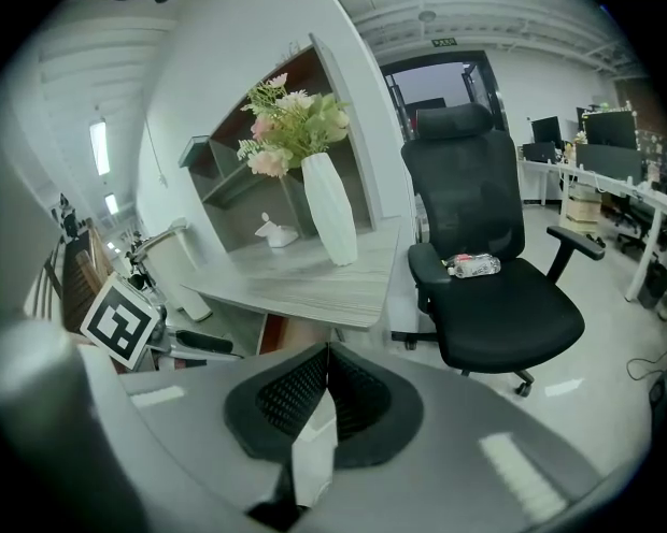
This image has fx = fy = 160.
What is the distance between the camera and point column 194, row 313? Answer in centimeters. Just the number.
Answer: 106.3
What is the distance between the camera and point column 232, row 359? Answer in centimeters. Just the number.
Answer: 17.4
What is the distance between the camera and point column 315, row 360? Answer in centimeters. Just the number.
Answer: 8.9
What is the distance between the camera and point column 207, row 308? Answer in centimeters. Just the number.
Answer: 111.6
